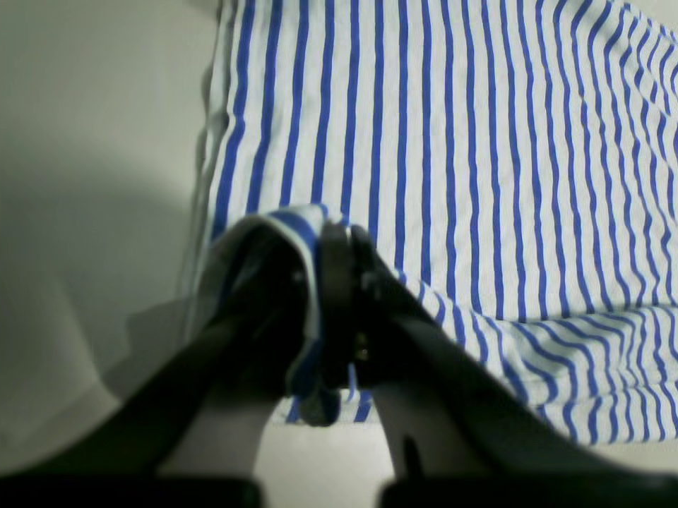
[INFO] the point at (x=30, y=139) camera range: 16.2 centimeters
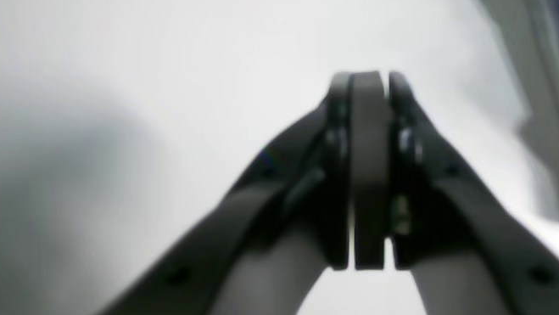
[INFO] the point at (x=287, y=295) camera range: 9.1 centimeters
